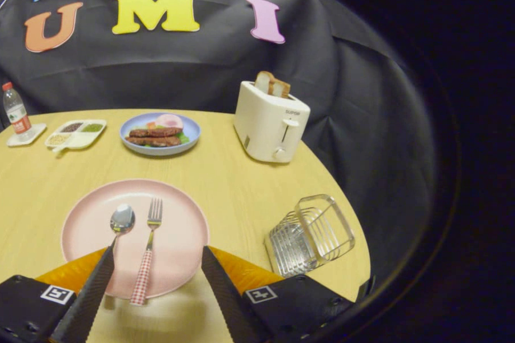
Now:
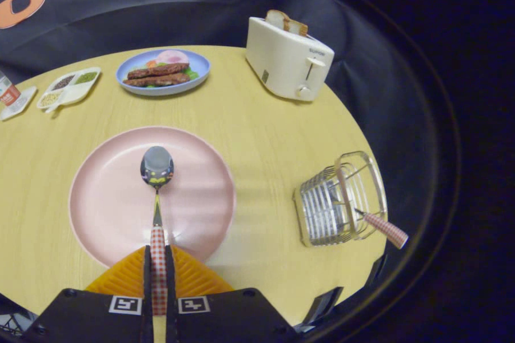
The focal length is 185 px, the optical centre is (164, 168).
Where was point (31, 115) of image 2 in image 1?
[37, 149]
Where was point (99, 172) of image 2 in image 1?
[93, 211]
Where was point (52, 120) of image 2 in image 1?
[57, 159]
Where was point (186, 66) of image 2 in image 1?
[180, 130]
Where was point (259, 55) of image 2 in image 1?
[244, 120]
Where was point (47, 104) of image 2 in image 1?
[54, 143]
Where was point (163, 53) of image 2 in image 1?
[162, 116]
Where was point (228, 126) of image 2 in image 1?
[209, 184]
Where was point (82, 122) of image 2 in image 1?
[83, 166]
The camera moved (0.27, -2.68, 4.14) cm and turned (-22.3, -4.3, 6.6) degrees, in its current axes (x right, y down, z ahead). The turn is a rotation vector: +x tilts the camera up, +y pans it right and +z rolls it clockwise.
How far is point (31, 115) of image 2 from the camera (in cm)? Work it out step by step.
Match in image 1: (37, 149)
Lens distortion: too large to triangulate
Estimated depth ≈ 35.7 cm
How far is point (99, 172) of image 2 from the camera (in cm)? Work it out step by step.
Match in image 1: (93, 211)
Lens distortion: too large to triangulate
Estimated depth ≈ 24.0 cm
